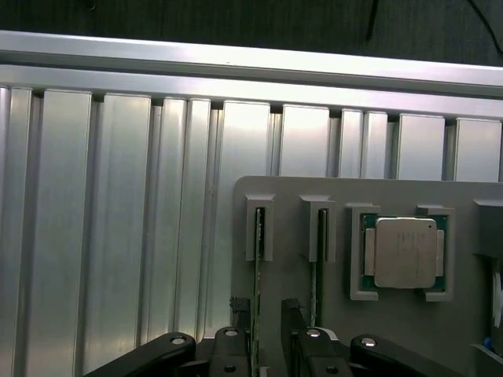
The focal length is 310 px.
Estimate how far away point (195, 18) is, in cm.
104.8
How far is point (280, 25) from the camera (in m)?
1.062
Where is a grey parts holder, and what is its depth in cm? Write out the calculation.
Pixel: (437, 322)
Edges: (233, 274), (487, 281)
Size in pixels = √((487 - 233)² + (281 - 274)²) = 254 px
True size ≈ 16.7 cm
Distance from the camera = focal length × true size / size in pixels = 310 × 16.7 / 254 = 20.4 cm
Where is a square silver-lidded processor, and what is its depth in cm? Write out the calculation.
Pixel: (405, 239)
Edges: (404, 288), (406, 218)
Size in pixels = √((406 - 404)² + (288 - 218)²) = 70 px
True size ≈ 4.3 cm
Distance from the camera = focal length × true size / size in pixels = 310 × 4.3 / 70 = 19.0 cm
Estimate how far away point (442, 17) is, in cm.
109.5
